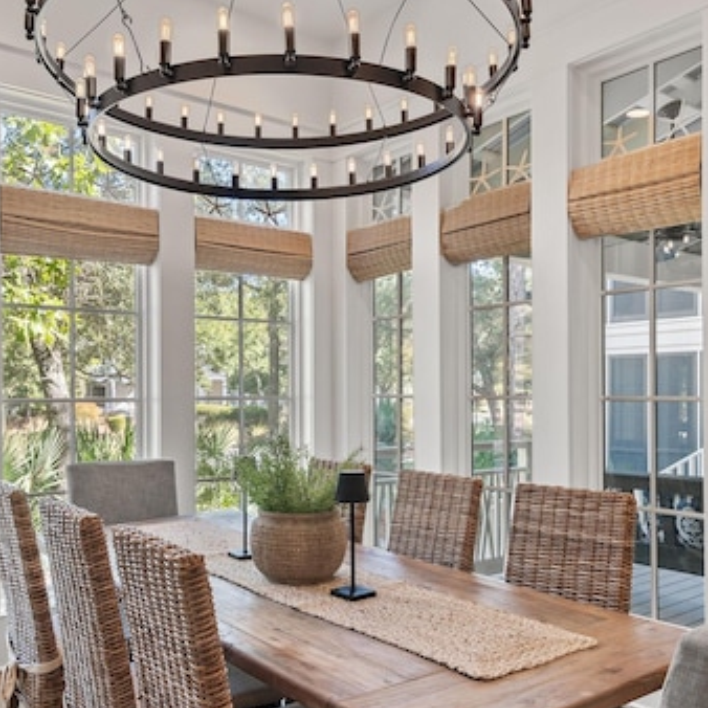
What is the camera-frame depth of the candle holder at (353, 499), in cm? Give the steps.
Opposite edges: (353, 468), (352, 601)
Real span across the line of sight ≈ 37.1 cm
Apparent span = √((353 − 352)² + (601 − 468)²) = 133 px
Focal length ≈ 770 px
Depth = focal length × real span / apparent span = 770 × 37.1 / 133 = 214.8 cm
